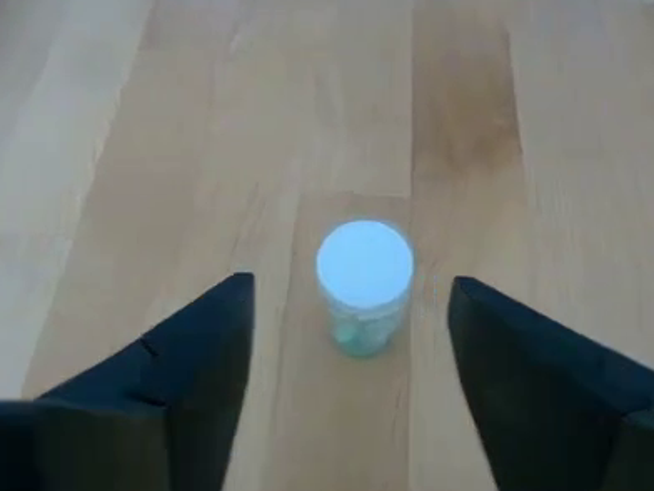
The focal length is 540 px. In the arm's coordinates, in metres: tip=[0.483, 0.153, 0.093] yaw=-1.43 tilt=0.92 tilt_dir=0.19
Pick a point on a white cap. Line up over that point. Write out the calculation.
White cap: at (364, 259)
Where the gripper would land: (354, 406)
Offset right in the image ≈ 0.005 m
Offset up in the image ≈ 0.026 m
Image right, in the arm's axes = (cos(yaw), sin(yaw)) = (cos(-1.43), sin(-1.43)) = (0.140, -0.990)
Image up, in the arm's axes = (-sin(yaw), cos(yaw)) = (0.990, 0.140)
Move = offset right × image right + offset up × image up = 0.005 × (0.140, -0.990) + 0.026 × (0.990, 0.140) = (0.026, -0.001) m
New position = tip + move = (0.483, 0.153) + (0.026, -0.001) = (0.509, 0.152) m
Distance to move = √(0.026² + (-0.001)²) = 0.026 m
Lined up before the move (within 0.02 m)? 0.026 ≥ 0.02, so no
